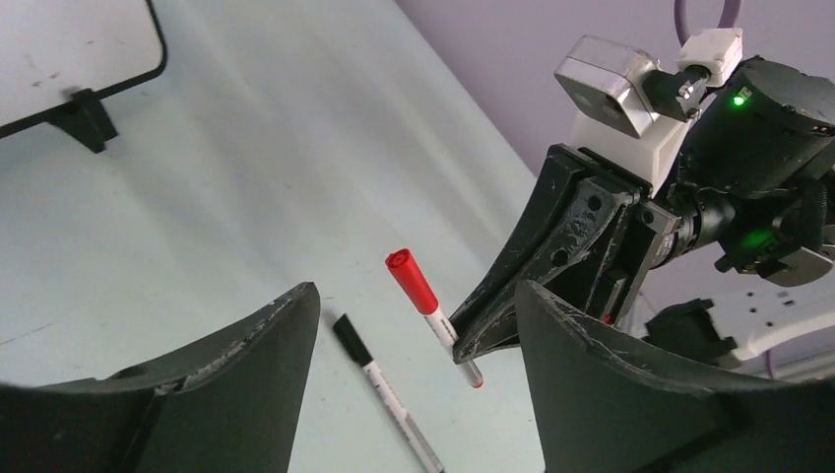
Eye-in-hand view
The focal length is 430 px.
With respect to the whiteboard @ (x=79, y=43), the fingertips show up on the right side of the frame.
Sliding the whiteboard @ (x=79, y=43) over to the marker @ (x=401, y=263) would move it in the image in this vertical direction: down.
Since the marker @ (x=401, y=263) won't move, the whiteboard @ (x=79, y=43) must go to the right in the image to meet it.
